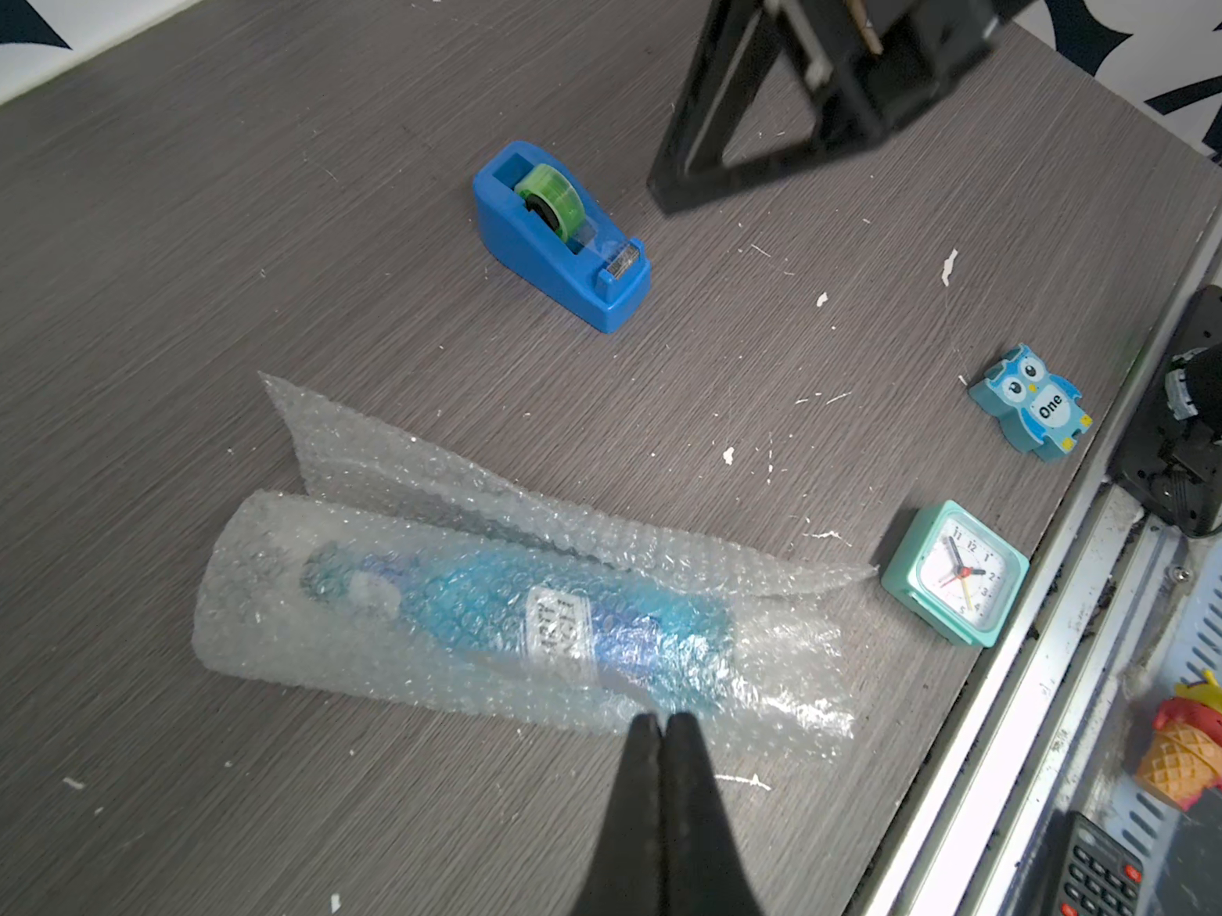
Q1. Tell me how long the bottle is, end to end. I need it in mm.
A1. Approximately 195 millimetres.

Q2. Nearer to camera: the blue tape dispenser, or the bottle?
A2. The bottle is closer.

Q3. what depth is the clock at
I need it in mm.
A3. Close to 311 millimetres.

